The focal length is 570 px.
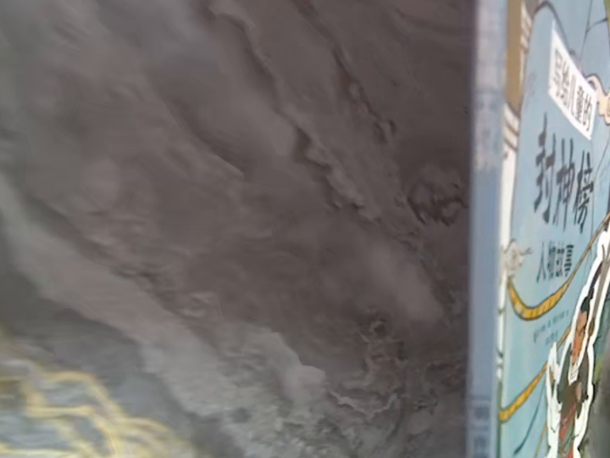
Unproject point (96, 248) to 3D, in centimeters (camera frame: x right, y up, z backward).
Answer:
(-4.0, -0.5, -13.5)

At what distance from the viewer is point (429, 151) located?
166 millimetres

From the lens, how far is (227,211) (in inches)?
5.70

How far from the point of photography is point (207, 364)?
0.147 meters

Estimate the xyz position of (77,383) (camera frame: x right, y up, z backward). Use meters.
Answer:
(-0.045, -0.032, -0.136)

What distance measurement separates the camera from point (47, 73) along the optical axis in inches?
5.05

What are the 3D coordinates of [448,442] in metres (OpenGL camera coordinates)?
(0.048, -0.069, -0.186)

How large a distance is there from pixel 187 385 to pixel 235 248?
32 millimetres

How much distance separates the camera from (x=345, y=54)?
0.498 feet

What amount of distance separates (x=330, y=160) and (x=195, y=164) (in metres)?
0.032

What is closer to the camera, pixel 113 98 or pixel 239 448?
pixel 113 98

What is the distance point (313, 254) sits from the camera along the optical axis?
155 millimetres

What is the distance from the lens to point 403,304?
0.556 feet

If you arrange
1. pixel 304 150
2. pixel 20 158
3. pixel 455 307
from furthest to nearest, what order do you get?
pixel 455 307 → pixel 304 150 → pixel 20 158

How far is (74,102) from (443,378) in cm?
11.9

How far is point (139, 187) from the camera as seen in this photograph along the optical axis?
137 mm

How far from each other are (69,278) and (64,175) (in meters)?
0.019

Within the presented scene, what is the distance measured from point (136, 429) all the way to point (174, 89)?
0.071 meters

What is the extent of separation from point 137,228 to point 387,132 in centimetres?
6.5

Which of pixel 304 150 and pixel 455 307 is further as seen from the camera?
pixel 455 307

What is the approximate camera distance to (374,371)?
0.551 ft

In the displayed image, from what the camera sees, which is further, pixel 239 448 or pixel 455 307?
pixel 455 307

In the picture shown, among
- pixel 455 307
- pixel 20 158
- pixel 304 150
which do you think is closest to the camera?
pixel 20 158
